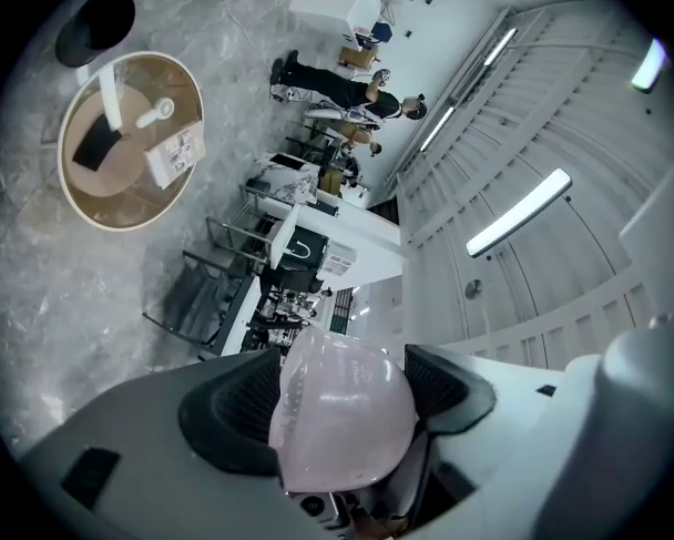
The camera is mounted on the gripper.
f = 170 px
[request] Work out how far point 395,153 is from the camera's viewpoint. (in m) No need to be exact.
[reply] 4.2m
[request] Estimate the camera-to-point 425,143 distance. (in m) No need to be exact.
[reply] 3.0m
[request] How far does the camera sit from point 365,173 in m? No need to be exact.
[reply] 4.9m
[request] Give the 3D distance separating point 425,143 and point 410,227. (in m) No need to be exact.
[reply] 2.1m
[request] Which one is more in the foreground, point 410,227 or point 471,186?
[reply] Point 471,186
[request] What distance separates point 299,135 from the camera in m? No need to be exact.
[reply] 2.9m
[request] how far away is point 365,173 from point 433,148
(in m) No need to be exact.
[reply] 2.4m
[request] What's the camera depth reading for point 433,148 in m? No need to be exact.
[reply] 2.9m
